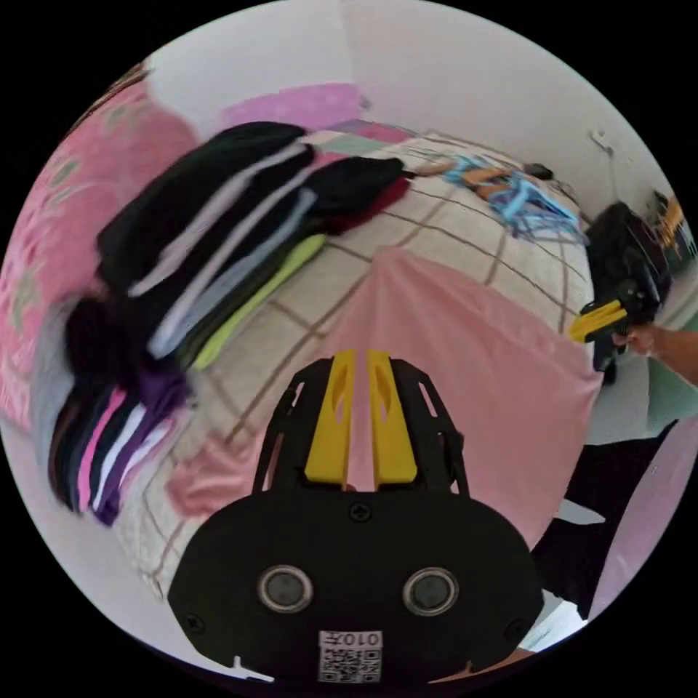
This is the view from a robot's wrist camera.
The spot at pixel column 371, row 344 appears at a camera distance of 28.0 cm.
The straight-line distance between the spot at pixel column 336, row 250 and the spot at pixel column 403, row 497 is 40.9 cm.
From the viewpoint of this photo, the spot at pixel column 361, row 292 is 31.7 cm away.
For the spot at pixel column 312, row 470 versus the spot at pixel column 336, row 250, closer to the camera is the spot at pixel column 312, row 470.
